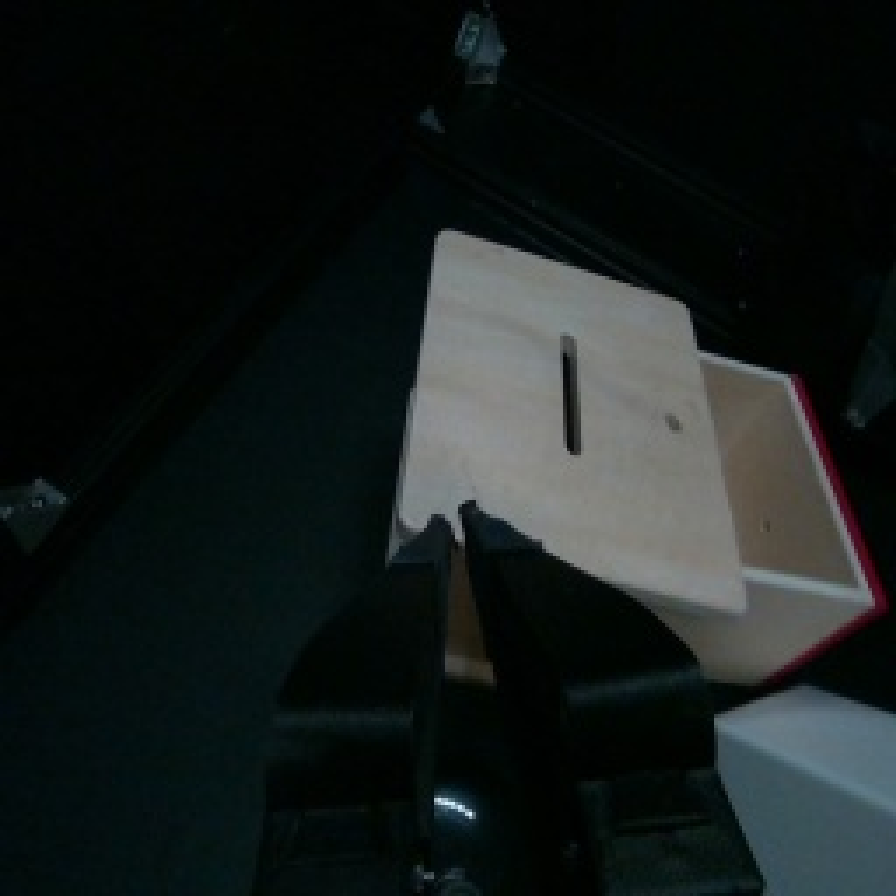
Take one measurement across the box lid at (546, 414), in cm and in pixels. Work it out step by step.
True size ≈ 13.3 cm
Opposite edges: (417, 377), (719, 465)
Size in the image = √((719 − 417)² + (465 − 377)²) = 315 px
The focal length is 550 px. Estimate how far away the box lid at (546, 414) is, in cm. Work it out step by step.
Distance = focal length × true size / size in the image = 550 × 13.3 / 315 = 23.2 cm
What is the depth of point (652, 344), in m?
0.266
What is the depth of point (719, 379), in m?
0.297
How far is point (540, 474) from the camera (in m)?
0.220
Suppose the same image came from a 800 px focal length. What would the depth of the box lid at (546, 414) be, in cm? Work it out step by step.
Distance = focal length × true size / size in the image = 800 × 13.3 / 315 = 33.8 cm
